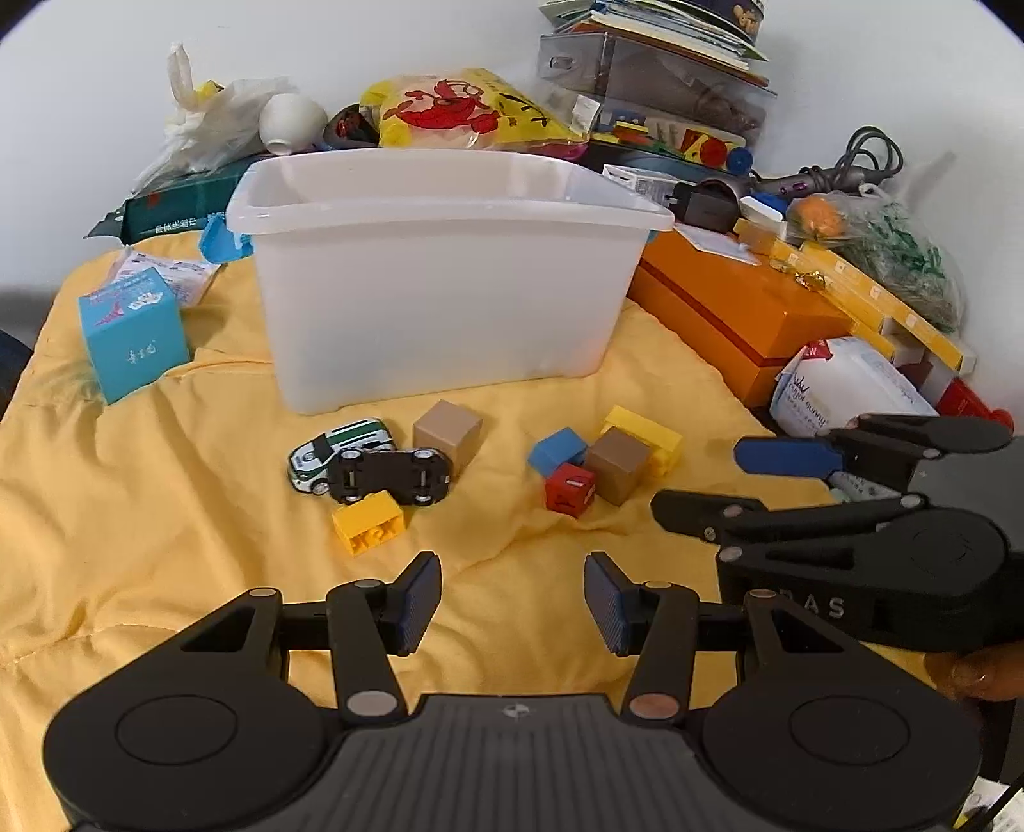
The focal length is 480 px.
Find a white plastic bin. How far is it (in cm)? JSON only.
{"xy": [410, 272], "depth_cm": 24.2}
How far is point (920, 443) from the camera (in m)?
0.140
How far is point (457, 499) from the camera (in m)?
0.258
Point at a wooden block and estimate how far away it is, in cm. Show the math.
Pixel: (616, 457)
Opposite edges: (597, 493), (631, 436)
Size in pixels = sqrt((631 - 597)^2 + (493 - 436)^2) = 66 px
Real size: about 3.9 cm
Depth = focal length * real size / size in pixels = 480 * 3.9 / 66 = 28.4 cm
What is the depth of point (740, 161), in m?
0.534
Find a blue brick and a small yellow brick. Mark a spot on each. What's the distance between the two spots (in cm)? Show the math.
Blue brick: at (563, 446), depth: about 28.1 cm
Small yellow brick: at (371, 521), depth: about 22.2 cm
Offset across the image: about 10.5 cm
Depth offset = 28.1 - 22.2 = 5.9 cm
Straight-line distance = sqrt(offset across the image^2 + depth offset^2) = sqrt(10.5^2 + 5.9^2) = 12.0 cm
